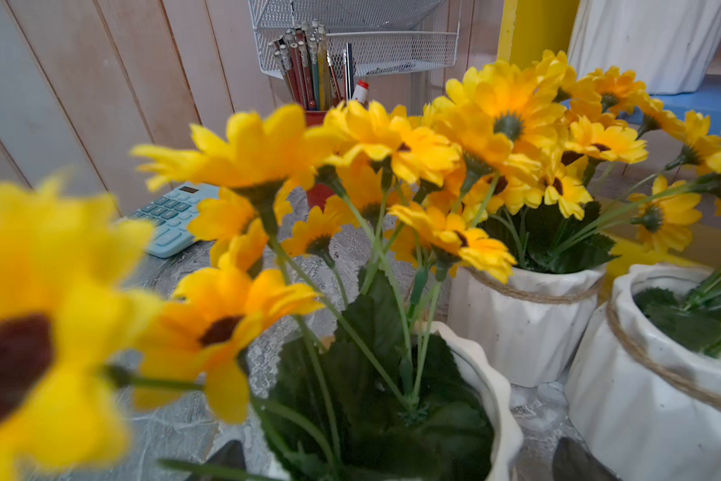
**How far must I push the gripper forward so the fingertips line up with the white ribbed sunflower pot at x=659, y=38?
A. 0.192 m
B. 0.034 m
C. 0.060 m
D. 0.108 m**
A

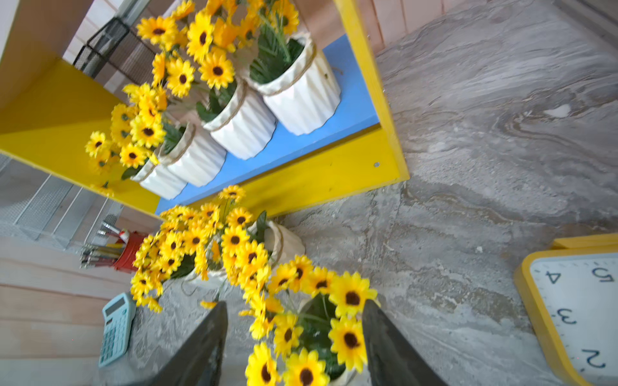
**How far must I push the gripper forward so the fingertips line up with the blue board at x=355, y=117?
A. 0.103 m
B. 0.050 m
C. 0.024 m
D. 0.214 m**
D

